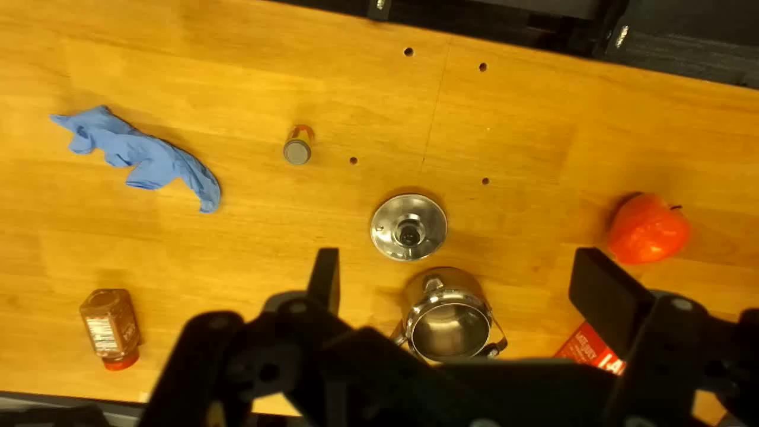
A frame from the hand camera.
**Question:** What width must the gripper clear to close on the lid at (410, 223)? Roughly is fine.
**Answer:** 9 cm

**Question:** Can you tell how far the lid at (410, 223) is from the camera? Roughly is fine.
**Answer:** 53 cm

